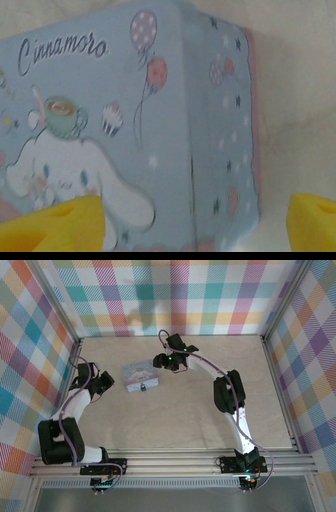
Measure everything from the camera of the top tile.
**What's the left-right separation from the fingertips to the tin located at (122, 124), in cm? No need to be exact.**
left: 3 centimetres

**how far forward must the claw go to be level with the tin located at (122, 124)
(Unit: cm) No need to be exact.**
~5 centimetres

